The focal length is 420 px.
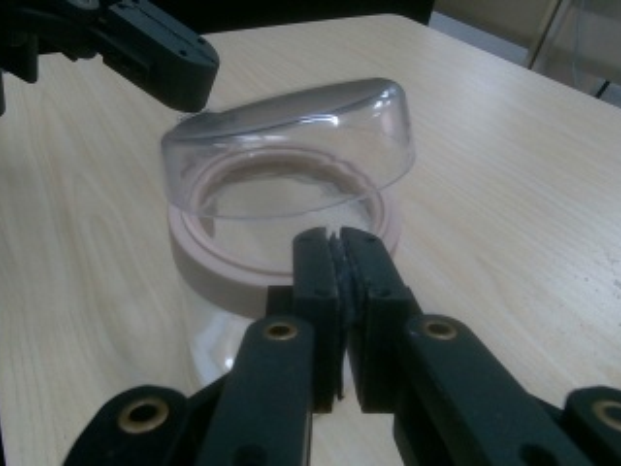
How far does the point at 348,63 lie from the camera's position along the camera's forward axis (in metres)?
0.51

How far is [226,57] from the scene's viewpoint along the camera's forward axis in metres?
0.49

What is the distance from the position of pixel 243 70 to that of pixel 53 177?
0.24 meters

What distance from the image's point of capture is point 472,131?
408 millimetres

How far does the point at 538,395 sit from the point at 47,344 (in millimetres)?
235

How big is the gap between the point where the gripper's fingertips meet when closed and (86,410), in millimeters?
138

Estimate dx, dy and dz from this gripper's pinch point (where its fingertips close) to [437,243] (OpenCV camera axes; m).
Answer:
(0.079, 0.000, 0.167)

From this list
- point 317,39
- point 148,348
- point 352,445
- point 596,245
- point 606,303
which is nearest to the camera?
point 352,445

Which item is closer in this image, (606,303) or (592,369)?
(592,369)

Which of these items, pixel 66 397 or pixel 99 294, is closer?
pixel 66 397

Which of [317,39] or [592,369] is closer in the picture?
[592,369]

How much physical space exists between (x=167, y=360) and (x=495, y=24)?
2196 mm

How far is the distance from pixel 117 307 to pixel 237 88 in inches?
11.03

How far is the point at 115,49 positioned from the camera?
0.15m

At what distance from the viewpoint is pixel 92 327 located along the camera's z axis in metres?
0.21

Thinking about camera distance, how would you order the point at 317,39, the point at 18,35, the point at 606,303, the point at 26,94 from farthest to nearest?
the point at 317,39 → the point at 26,94 → the point at 606,303 → the point at 18,35

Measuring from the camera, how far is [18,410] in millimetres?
173

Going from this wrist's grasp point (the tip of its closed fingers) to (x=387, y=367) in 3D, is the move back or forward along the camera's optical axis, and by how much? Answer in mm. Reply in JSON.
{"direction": "back", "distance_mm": 35}

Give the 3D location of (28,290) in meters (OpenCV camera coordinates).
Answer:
(-0.152, 0.031, 0.220)

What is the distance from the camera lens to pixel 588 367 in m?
0.22

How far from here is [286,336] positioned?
0.224ft

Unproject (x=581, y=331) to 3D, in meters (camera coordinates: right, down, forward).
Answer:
(0.148, 0.054, 0.236)

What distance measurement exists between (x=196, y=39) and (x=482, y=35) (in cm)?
232.2

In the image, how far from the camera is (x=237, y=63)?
1.564ft

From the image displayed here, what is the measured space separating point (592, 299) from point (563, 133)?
232 mm

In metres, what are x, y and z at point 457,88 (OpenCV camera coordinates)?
(0.165, -0.164, 0.482)

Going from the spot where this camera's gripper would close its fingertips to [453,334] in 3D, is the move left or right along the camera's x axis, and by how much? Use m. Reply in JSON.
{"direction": "right", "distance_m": 0.019}
